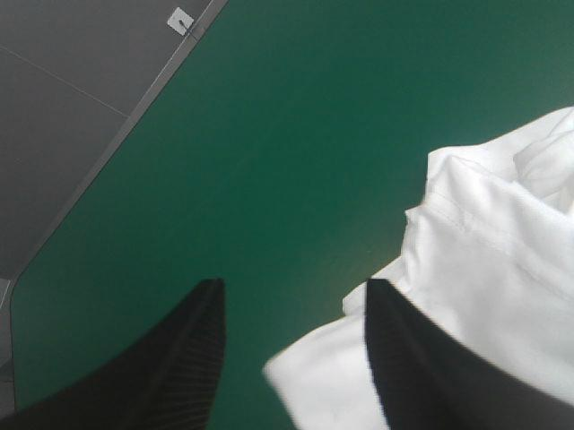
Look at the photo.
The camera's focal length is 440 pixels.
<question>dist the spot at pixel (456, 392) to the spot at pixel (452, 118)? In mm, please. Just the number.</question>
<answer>236</answer>
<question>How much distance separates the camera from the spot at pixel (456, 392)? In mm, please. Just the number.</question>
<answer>69</answer>
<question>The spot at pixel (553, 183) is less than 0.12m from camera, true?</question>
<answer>no</answer>
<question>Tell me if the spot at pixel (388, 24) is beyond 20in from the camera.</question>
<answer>no</answer>
